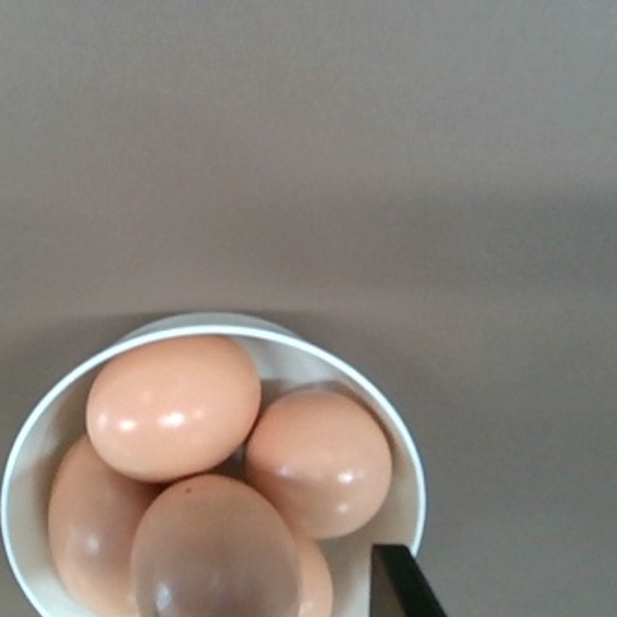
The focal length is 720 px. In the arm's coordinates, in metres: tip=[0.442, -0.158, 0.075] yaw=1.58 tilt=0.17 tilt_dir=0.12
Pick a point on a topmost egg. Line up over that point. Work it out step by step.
Topmost egg: pixel (212, 578)
Spot straight below the gripper: (168, 502)
Offset right in the image ≈ 0.011 m
Offset up in the image ≈ -0.008 m
Image right, in the arm's axes = (cos(yaw), sin(yaw)) = (cos(1.58), sin(1.58)) = (-0.009, 1.000)
Image up, in the arm's axes = (-sin(yaw), cos(yaw)) = (-1.000, -0.009)
Move = offset right × image right + offset up × image up = 0.011 × (-0.009, 1.000) + (-0.008) × (-1.000, -0.009) = (0.008, 0.011) m
Target = tip + move = (0.442, -0.158) + (0.008, 0.011) = (0.450, -0.147) m
Length of the move = √(0.008² + 0.011²) = 0.014 m
Lined up already (within 0.02 m)? 0.014 < 0.02, so yes
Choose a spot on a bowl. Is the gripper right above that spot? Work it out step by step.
Bowl: pixel (32, 545)
Spot straight below the gripper: (168, 502)
Offset right in the image ≈ -0.041 m
Offset up in the image ≈ -0.027 m
Image right, in the arm's axes = (cos(yaw), sin(yaw)) = (cos(1.58), sin(1.58)) = (-0.009, 1.000)
Image up, in the arm's axes = (-sin(yaw), cos(yaw)) = (-1.000, -0.009)
Move = offset right × image right + offset up × image up = -0.041 × (-0.009, 1.000) + (-0.027) × (-1.000, -0.009) = (0.027, -0.041) m
Target = tip + move = (0.442, -0.158) + (0.027, -0.041) = (0.469, -0.199) m
Length of the move = √(0.027² + (-0.041)²) = 0.049 m
Lined up (within 0.02 m)? 0.049 ≥ 0.02, so no
